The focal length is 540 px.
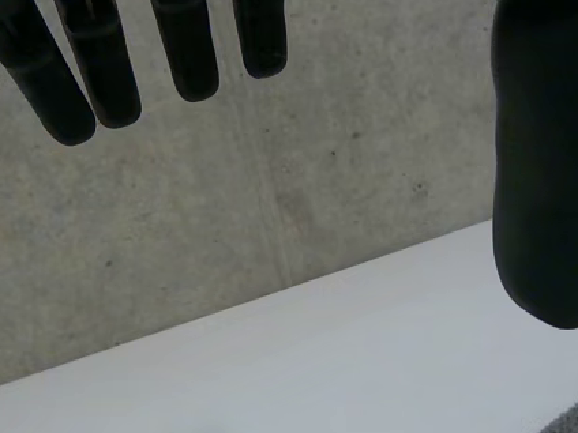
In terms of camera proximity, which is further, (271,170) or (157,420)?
(271,170)

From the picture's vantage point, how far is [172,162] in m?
0.637

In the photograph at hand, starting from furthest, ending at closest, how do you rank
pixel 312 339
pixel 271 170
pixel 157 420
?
pixel 271 170
pixel 312 339
pixel 157 420

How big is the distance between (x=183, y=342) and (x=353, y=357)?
217 millimetres

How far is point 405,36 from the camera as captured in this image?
2.350 feet

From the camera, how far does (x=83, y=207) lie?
0.609 m

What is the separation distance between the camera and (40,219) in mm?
595

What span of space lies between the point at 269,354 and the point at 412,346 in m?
0.138

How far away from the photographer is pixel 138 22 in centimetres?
60.6

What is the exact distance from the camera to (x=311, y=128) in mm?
689

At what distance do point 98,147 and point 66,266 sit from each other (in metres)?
0.144

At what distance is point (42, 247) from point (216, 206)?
20.7 centimetres

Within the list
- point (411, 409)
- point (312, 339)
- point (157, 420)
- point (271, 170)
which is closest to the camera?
point (411, 409)

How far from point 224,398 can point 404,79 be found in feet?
1.570

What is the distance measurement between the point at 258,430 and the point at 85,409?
0.198 metres

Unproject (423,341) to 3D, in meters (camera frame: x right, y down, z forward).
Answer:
(0.118, 0.111, 0.478)

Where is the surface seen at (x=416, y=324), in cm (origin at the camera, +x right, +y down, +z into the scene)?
(12.0, 10.3, 51.1)

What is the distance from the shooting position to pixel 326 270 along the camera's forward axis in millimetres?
716

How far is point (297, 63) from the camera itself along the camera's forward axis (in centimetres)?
67.3

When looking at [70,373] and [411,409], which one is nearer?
[411,409]

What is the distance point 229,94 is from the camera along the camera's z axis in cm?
65.0

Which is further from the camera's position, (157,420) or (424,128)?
(424,128)

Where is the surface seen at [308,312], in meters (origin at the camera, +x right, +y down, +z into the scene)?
(0.022, 0.108, 0.600)
